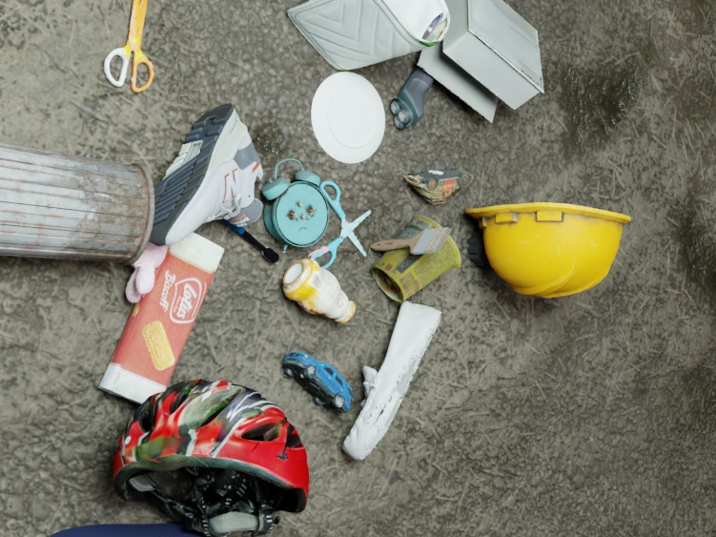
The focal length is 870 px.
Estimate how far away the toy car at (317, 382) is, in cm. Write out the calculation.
Edge pixels: (287, 354), (350, 408)
True size across the line of sight ~ 11.6 cm
Apparent size = sqrt((350 - 287)**2 + (408 - 354)**2) = 83 px
Depth = focal length * true size / apparent size = 870 * 11.6 / 83 = 121.6 cm
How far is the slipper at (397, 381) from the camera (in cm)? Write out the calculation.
Edge pixels: (421, 304), (349, 456)
True size across the line of sight ~ 24.4 cm
Apparent size = sqrt((421 - 349)**2 + (456 - 304)**2) = 168 px
Depth = focal length * true size / apparent size = 870 * 24.4 / 168 = 126.4 cm
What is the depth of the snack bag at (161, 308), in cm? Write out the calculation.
Edge pixels: (200, 234), (127, 399)
True size across the line of sight ~ 22.6 cm
Apparent size = sqrt((200 - 127)**2 + (399 - 234)**2) = 180 px
Depth = focal length * true size / apparent size = 870 * 22.6 / 180 = 109.2 cm
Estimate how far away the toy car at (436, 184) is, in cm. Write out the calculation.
Edge pixels: (404, 179), (470, 177)
True size across the line of sight ~ 10.2 cm
Apparent size = sqrt((470 - 404)**2 + (179 - 177)**2) = 66 px
Depth = focal length * true size / apparent size = 870 * 10.2 / 66 = 134.5 cm
